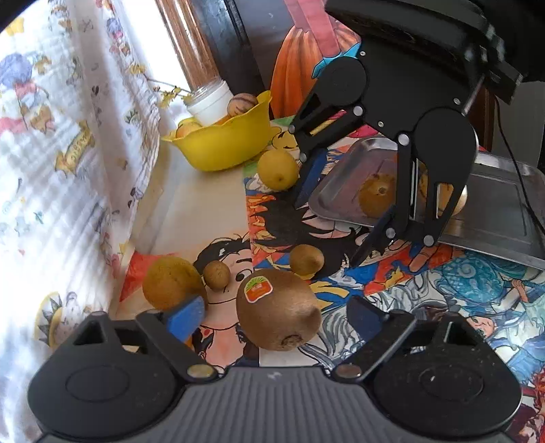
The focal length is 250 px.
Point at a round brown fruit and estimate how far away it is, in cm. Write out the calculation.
Pixel: (277, 305)
Edge pixels: (238, 318), (317, 300)
Span in the image = sqrt((317 - 238)^2 + (318 - 300)^2) = 81 px
Real span ≈ 5.2 cm
Distance = focal length * real span / span in the image = 250 * 5.2 / 81 = 16.0 cm
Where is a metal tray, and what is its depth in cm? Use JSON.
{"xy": [485, 234], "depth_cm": 18.0}
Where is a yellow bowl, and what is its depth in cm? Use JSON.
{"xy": [216, 147], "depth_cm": 38.4}
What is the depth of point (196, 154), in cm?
39.8
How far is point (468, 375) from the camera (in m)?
0.043
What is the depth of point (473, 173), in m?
0.244
